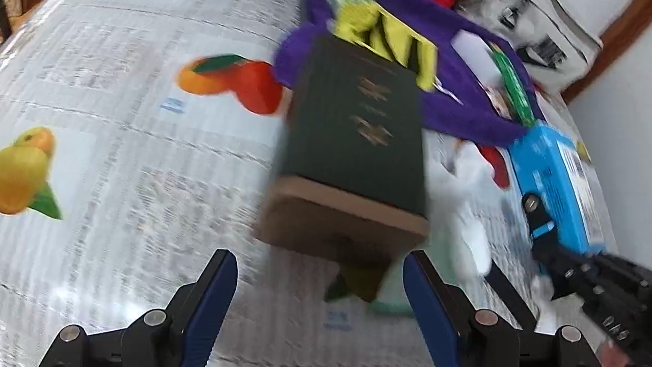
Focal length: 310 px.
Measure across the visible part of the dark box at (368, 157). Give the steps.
Physical size: about 7.4 cm
Endpoints: (283, 134), (424, 173)
Size in pixels = sqrt((424 - 283)^2 + (173 - 134)^2) = 146 px
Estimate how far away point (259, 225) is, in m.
0.154
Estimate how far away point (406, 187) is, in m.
0.147
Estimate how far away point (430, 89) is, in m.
0.262
